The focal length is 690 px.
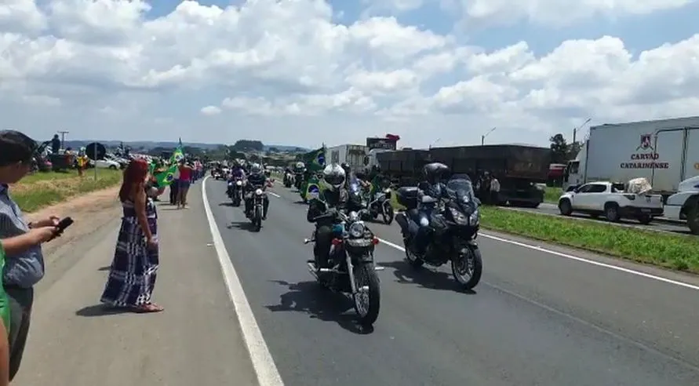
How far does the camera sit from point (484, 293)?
9398 millimetres

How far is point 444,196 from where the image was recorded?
1035cm

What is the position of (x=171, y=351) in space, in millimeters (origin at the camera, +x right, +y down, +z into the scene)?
(-1594, 1422, 6207)

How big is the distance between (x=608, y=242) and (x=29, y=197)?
20.2 metres

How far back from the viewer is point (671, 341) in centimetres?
710

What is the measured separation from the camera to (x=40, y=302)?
805 cm

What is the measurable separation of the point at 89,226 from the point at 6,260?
14910 mm

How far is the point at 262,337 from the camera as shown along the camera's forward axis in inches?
266

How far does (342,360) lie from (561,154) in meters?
76.5

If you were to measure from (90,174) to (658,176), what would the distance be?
1592 inches

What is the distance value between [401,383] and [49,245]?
10447mm

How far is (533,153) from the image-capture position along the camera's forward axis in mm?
33781

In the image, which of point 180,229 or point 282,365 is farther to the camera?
point 180,229

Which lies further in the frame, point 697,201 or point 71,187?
point 71,187

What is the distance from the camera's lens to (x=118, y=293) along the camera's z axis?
7719mm

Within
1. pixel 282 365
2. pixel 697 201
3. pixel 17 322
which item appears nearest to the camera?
pixel 17 322

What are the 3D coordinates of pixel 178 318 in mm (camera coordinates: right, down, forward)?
(-1842, 1356, 7469)

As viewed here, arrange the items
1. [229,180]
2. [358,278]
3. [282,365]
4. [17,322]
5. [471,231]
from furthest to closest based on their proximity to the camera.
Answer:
[229,180] → [471,231] → [358,278] → [282,365] → [17,322]

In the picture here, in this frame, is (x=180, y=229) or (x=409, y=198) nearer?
(x=409, y=198)

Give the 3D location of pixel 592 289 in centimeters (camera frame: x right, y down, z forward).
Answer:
(348, 138, 991)

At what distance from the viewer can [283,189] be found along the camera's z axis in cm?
4522

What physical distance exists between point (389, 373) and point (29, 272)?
9.65ft

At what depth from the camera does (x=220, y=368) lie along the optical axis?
18.9 feet
